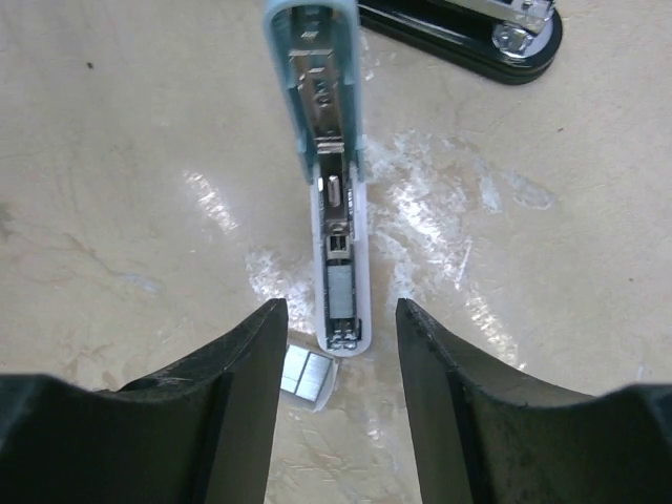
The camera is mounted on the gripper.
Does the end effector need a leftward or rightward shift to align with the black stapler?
right
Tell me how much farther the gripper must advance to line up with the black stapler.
approximately 12.8 centimeters
